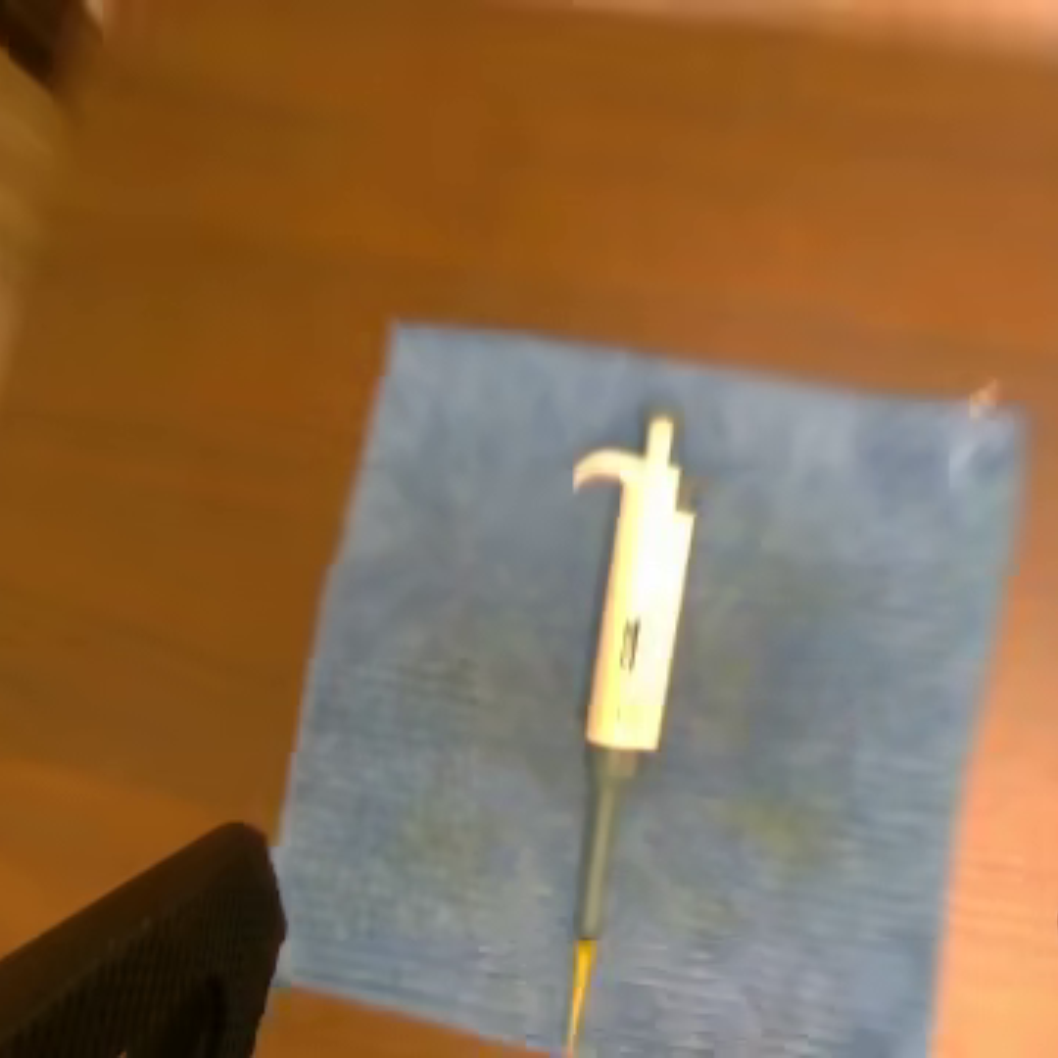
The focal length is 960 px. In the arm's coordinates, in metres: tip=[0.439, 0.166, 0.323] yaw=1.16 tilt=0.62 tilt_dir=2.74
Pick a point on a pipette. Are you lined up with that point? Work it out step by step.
Pipette: at (636, 601)
Going straight down, the gripper lands at: (697, 728)
Offset right in the image ~ -0.026 m
Offset up in the image ~ 0.053 m
Image right, in the arm's axes = (cos(yaw), sin(yaw)) = (cos(1.16), sin(1.16)) = (0.399, 0.917)
Image up, in the arm's axes = (-sin(yaw), cos(yaw)) = (-0.917, 0.399)
Move = offset right * image right + offset up * image up = -0.026 * (0.399, 0.917) + 0.053 * (-0.917, 0.399) = (-0.059, -0.003) m
Goal = tip + move = (0.439, 0.166) + (-0.059, -0.003) = (0.380, 0.163) m
Distance to move = sqrt((-0.059)**2 + (-0.003)**2) = 0.059 m
Lined up (within 0.02 m)? 0.059 >= 0.02, so no
